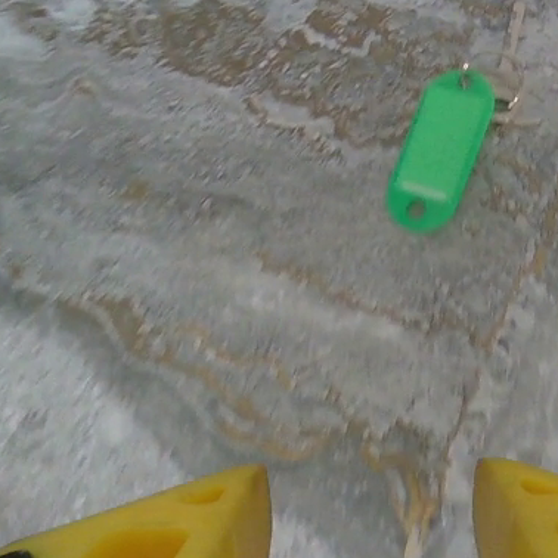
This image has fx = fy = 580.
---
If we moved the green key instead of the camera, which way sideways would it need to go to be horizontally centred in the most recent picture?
left
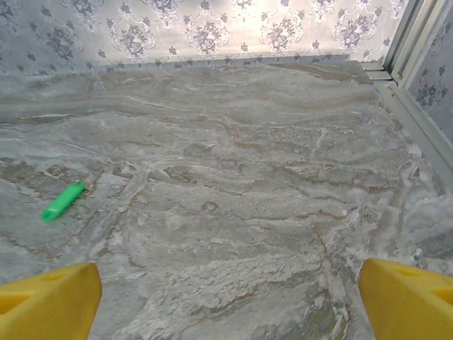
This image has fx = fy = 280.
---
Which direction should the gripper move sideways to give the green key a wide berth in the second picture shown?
right
